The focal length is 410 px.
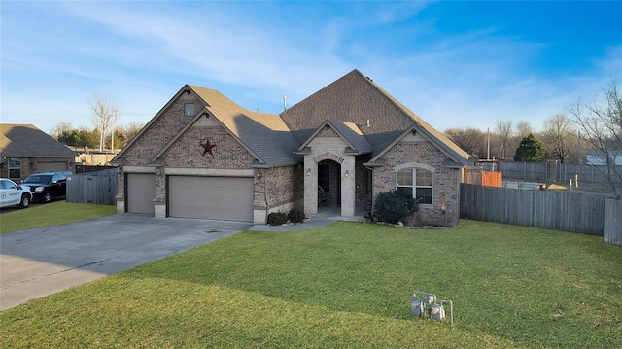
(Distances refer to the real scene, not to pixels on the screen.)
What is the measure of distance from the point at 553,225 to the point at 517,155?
37910mm

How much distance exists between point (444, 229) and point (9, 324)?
14.4 m

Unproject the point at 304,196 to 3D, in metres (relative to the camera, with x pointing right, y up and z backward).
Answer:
(-0.31, -1.11, -20.19)

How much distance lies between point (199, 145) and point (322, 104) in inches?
364

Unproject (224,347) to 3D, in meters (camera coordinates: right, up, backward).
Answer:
(-1.39, -2.76, -6.49)

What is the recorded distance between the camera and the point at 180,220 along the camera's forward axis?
63.9 ft

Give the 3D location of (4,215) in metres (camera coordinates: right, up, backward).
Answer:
(-16.04, -2.14, -21.28)

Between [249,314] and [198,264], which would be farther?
[198,264]

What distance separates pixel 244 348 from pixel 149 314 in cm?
255

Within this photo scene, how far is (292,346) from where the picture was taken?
6.49 m

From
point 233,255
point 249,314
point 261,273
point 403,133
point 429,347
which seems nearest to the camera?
point 429,347

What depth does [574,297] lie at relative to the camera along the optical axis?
8.59m

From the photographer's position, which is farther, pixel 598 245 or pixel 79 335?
pixel 598 245

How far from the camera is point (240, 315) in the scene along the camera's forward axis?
306 inches

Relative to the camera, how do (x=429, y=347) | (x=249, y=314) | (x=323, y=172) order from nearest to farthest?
(x=429, y=347) → (x=249, y=314) → (x=323, y=172)

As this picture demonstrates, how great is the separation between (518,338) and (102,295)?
331 inches

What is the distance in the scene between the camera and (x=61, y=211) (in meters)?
22.5

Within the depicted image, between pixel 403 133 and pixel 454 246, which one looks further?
pixel 403 133

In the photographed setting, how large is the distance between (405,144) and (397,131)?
4390mm

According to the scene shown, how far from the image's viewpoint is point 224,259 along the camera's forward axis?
1211 cm

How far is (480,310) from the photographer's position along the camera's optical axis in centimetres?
788

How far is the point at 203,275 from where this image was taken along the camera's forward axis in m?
10.4

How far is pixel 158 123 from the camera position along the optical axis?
71.7 ft
